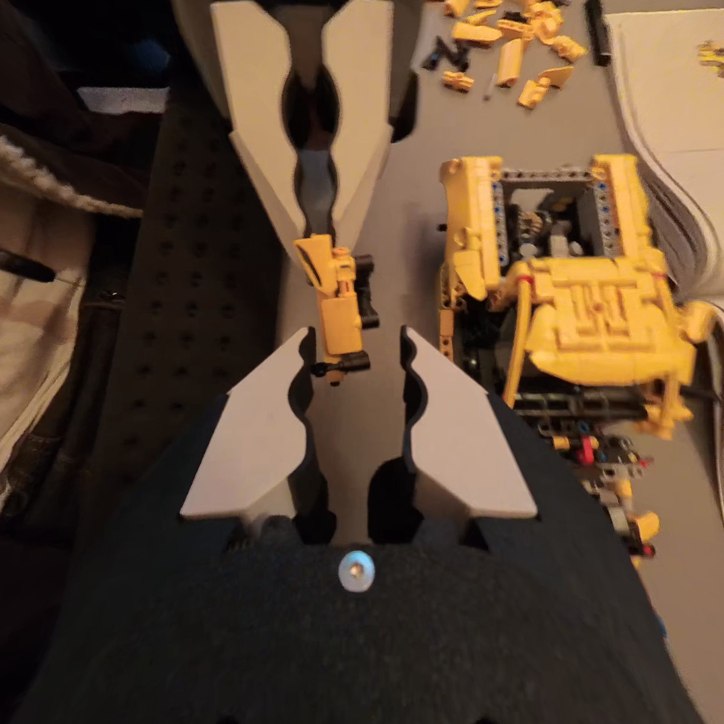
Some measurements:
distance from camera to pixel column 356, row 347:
12.9 cm
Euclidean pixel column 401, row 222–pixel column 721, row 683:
33.7 cm
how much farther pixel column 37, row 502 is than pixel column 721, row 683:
6.1 cm
